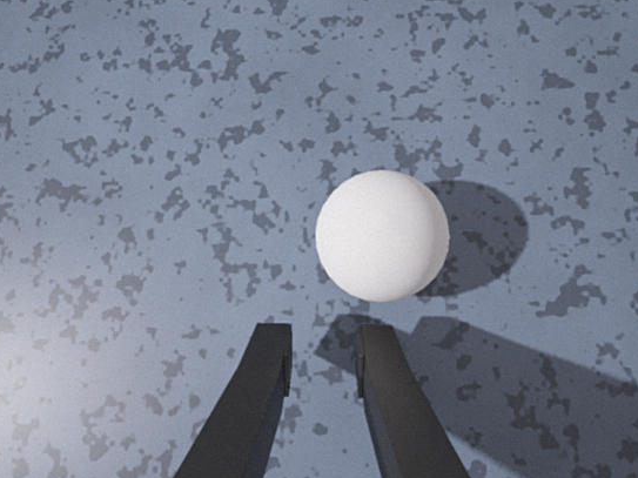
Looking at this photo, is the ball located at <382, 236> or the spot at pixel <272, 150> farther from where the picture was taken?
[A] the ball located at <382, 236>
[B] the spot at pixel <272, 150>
[B] the spot at pixel <272, 150>
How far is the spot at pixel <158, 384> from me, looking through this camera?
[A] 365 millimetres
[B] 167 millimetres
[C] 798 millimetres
[B] 167 millimetres
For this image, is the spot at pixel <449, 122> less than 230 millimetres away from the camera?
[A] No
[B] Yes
[B] Yes
